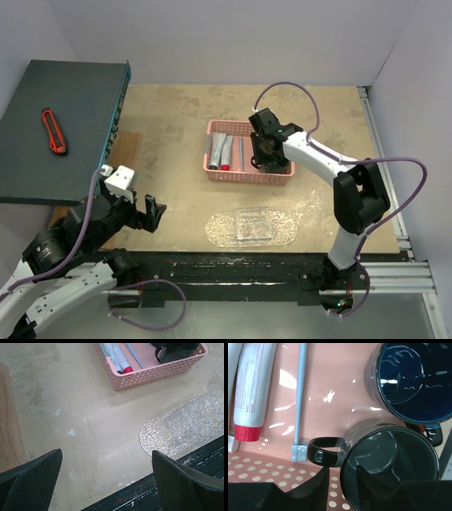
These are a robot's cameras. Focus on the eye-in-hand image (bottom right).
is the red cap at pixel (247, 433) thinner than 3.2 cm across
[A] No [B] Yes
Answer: [B]
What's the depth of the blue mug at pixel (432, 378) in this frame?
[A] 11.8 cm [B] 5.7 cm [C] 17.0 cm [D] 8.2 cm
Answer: [C]
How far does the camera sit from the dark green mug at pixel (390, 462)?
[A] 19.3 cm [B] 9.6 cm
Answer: [A]
